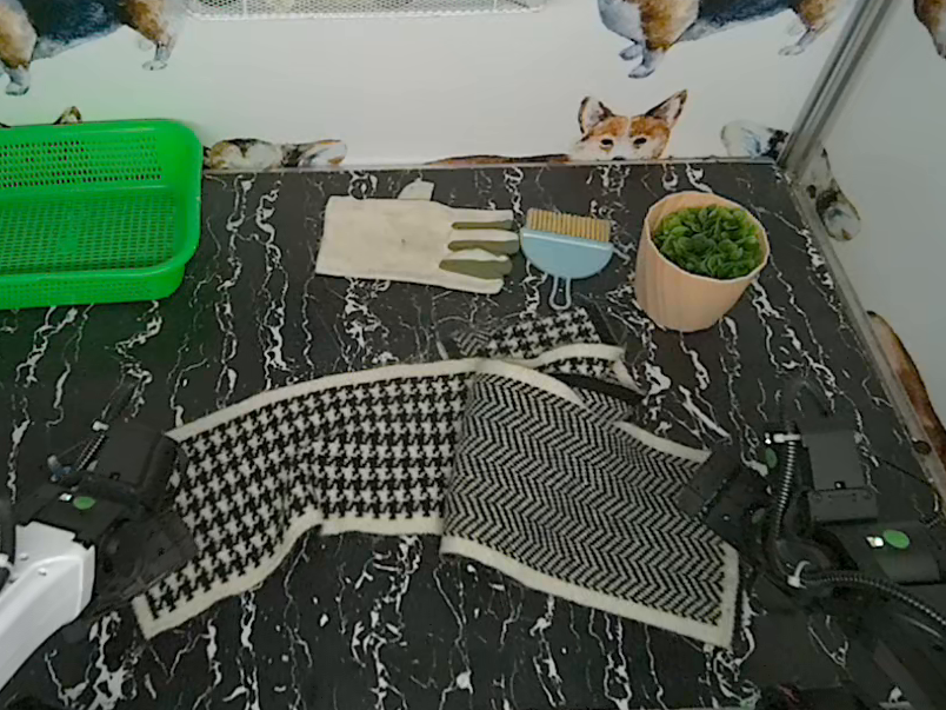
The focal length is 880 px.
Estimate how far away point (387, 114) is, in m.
1.23
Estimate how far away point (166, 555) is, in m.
0.80
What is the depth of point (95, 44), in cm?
111.5
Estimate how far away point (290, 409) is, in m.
0.99
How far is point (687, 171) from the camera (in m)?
1.25
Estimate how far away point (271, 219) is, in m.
1.19
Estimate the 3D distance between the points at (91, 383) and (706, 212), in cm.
75.0
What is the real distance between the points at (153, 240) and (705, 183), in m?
0.77
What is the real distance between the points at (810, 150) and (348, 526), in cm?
84.4
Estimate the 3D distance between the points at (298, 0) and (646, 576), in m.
0.68
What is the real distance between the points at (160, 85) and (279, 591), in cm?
64.7
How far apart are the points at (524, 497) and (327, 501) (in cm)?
20.3
